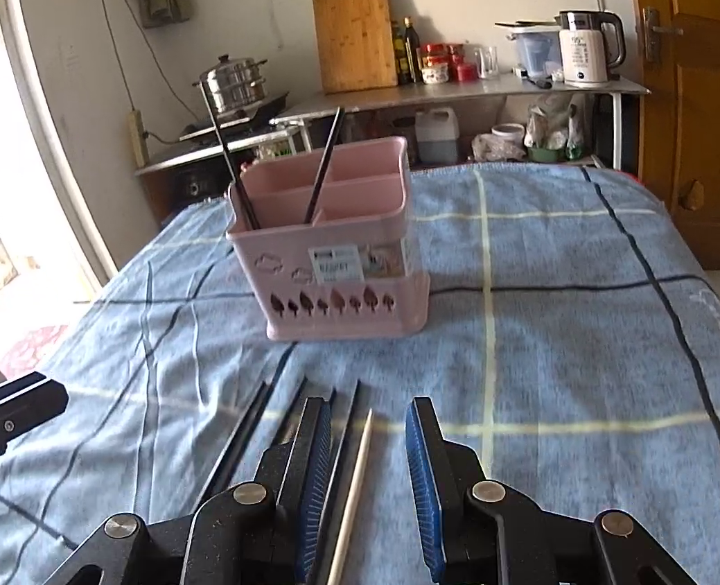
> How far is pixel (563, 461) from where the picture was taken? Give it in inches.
Approximately 8.7 in.
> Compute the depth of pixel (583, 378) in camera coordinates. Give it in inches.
It's about 10.4 in away.
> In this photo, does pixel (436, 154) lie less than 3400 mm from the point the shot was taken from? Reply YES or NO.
YES
